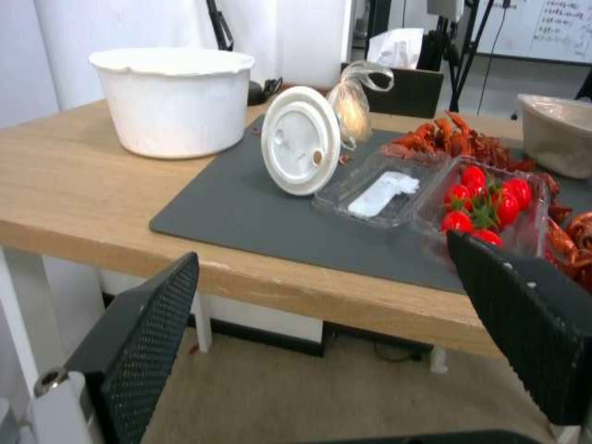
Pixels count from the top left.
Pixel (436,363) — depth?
118.9 centimetres.
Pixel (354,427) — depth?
99.8 centimetres.
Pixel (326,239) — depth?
28.7 centimetres.
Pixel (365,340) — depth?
127.5 centimetres.
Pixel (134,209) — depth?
31.7 centimetres.
